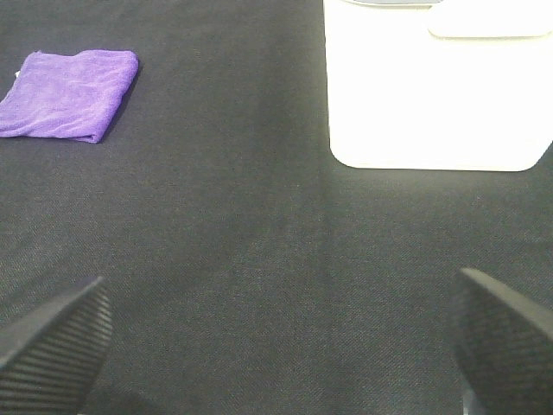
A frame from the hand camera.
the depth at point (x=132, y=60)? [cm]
61.6 cm
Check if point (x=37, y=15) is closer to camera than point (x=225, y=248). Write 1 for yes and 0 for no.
0
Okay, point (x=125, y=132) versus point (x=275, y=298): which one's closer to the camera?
Point (x=275, y=298)
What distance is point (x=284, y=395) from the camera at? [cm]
33.8 cm
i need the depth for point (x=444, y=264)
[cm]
40.7 cm
